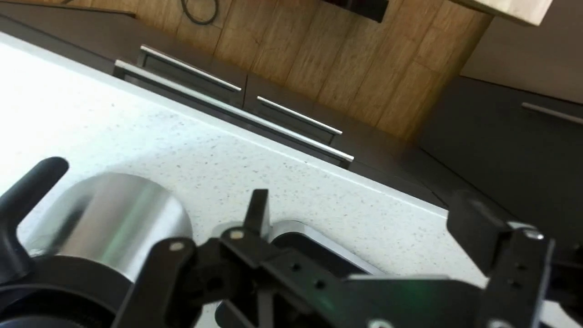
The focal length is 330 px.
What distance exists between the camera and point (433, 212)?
0.44 meters

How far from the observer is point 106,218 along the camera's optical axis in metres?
0.30

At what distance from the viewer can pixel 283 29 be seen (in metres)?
1.16

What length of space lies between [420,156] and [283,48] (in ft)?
1.96

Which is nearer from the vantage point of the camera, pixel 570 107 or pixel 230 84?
pixel 230 84

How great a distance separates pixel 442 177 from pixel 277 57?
2.264 feet

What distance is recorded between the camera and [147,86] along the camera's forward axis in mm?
409

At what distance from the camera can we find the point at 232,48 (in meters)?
1.17

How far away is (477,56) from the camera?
1132 mm

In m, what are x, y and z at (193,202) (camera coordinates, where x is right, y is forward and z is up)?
(-0.119, 0.397, -0.044)

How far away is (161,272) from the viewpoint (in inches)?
3.78

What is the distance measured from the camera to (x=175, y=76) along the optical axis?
21.11 inches

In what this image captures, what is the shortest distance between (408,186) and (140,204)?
1.451ft

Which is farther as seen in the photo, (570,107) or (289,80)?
(289,80)

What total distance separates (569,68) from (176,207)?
2.988ft

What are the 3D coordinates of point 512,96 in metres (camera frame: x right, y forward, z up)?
(0.594, 0.911, 0.188)

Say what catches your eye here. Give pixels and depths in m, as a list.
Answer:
- black handle [34, 189]: 0.268 m
- counter [218, 159]: 0.380 m
